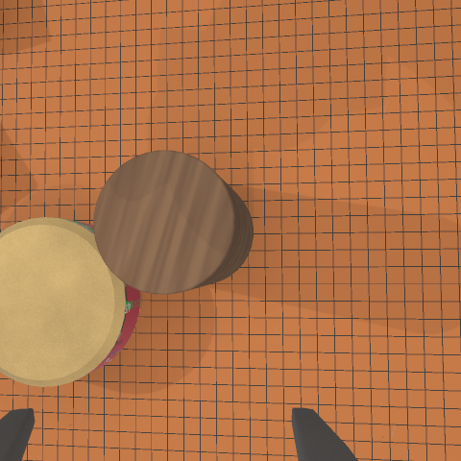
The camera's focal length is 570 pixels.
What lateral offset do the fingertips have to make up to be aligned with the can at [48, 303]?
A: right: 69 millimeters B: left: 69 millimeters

B: left: 69 millimeters

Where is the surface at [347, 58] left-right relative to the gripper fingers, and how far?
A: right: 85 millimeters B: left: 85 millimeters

A: right: 85 millimeters

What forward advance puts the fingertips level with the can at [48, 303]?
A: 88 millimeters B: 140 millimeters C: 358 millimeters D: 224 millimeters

B: 140 millimeters

